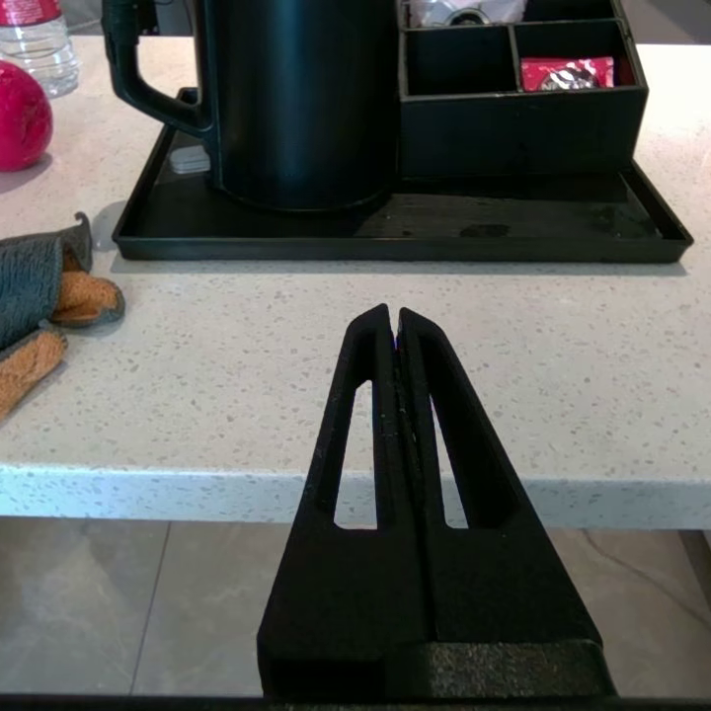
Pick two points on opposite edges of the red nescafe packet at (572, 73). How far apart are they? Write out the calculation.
Actual size ≈ 6.5 cm
Edge pixels: (521, 74), (613, 73)
Size in the image = √((613 − 521)² + (74 − 73)²) = 92 px
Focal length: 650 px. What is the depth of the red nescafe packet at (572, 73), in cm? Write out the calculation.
Depth = focal length × actual size / size in the image = 650 × 6.5 / 92 = 45.9 cm
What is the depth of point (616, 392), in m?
0.327
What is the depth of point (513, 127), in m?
0.442
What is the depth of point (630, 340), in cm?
35.6
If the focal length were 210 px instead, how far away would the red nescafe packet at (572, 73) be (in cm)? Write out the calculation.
Depth = focal length × actual size / size in the image = 210 × 6.5 / 92 = 14.8 cm
